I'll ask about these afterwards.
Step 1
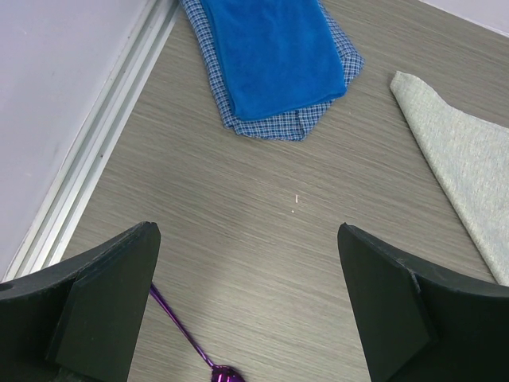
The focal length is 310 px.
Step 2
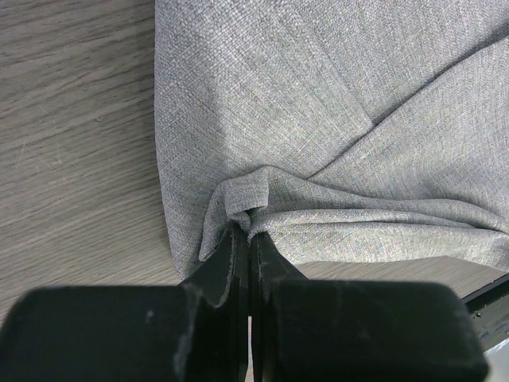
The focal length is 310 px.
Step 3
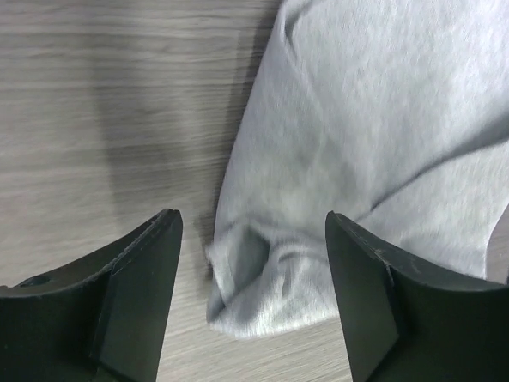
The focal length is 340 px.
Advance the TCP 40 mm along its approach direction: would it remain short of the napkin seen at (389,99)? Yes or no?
yes

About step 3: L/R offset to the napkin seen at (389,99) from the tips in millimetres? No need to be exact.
79 mm right

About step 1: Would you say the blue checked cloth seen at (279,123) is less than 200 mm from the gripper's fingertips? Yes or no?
no

